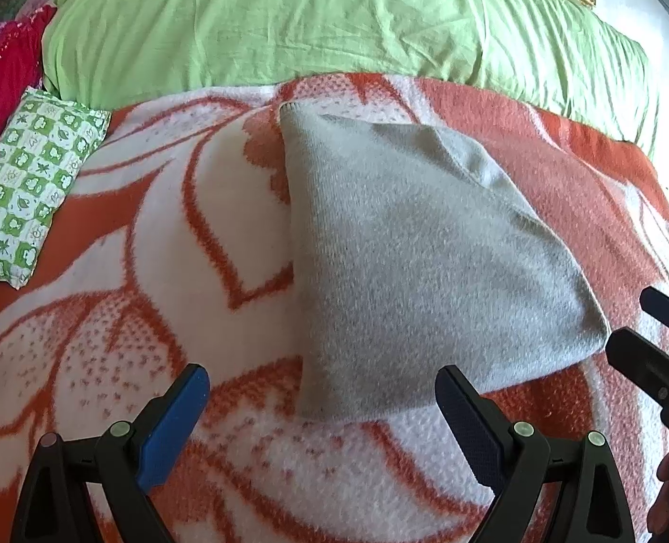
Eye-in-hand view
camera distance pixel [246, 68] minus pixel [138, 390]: 196 mm.
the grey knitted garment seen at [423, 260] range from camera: 177 mm.
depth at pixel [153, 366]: 190 mm.
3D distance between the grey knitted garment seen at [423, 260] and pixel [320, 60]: 379 mm.
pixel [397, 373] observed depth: 155 mm.
